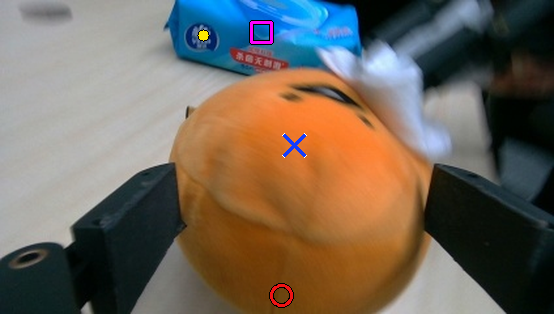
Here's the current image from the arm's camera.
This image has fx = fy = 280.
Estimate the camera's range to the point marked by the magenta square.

27.4 centimeters

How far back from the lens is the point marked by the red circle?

7.5 centimeters

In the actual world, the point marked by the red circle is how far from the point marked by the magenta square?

25.5 centimeters

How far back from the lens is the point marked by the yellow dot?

28.4 centimeters

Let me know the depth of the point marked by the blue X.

7.8 centimeters

